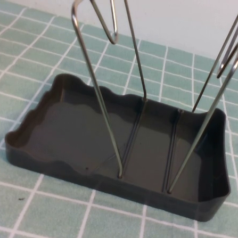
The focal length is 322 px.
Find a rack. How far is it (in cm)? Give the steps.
Location: (70, 128)
Opposite edges: (41, 99), (224, 115)
Apparent size = √((224 − 41)² + (115 − 99)²) = 184 px
Real size ≈ 24.5 cm
Distance from the camera = focal length × real size ÷ apparent size = 322 × 24.5 ÷ 184 = 42.9 cm
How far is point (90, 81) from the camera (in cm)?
49.6
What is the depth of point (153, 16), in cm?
63.0
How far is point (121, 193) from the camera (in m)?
0.327
